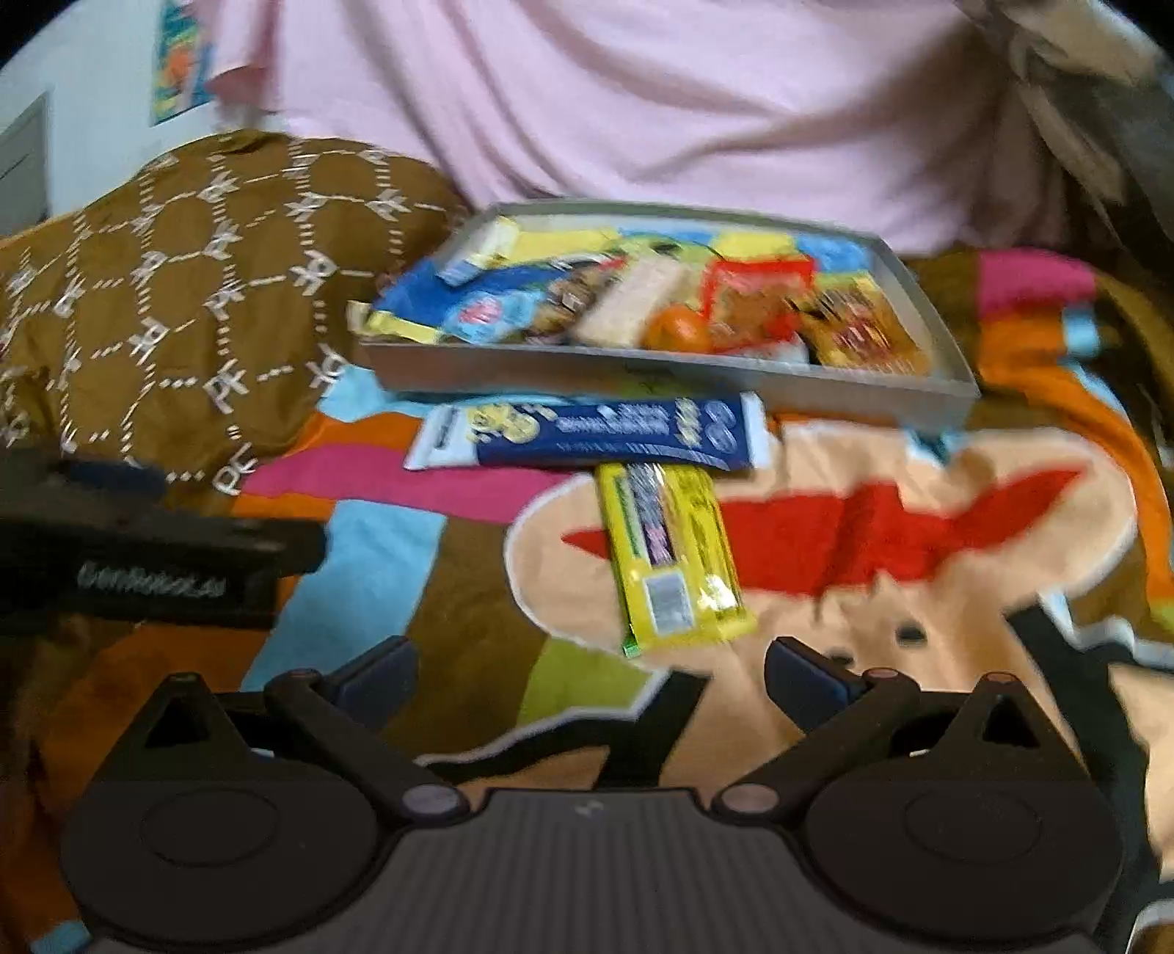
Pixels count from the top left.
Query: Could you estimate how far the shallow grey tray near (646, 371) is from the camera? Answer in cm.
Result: 26.6 cm
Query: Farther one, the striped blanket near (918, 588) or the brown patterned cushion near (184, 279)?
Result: the brown patterned cushion
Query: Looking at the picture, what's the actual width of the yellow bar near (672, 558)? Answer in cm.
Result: 5.3 cm
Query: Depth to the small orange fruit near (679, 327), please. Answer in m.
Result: 0.268 m
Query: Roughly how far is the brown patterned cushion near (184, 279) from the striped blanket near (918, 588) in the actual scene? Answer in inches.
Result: 20.0 in
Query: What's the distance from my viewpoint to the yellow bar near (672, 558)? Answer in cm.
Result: 23.4 cm
